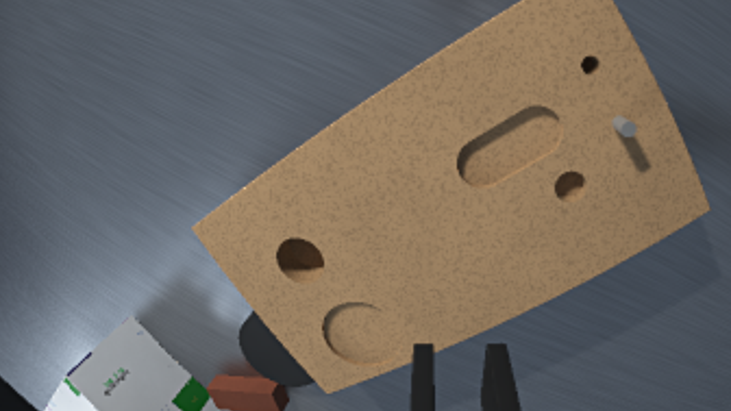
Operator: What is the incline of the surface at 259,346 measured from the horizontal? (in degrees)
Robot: approximately 0°
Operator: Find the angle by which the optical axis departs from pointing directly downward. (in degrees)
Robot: approximately 25°
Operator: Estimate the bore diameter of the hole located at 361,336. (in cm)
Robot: approximately 4 cm
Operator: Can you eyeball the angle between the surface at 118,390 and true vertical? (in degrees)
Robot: approximately 0°
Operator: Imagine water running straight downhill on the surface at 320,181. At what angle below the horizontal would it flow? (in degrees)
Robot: approximately 0°
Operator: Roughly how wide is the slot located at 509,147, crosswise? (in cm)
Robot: approximately 2 cm
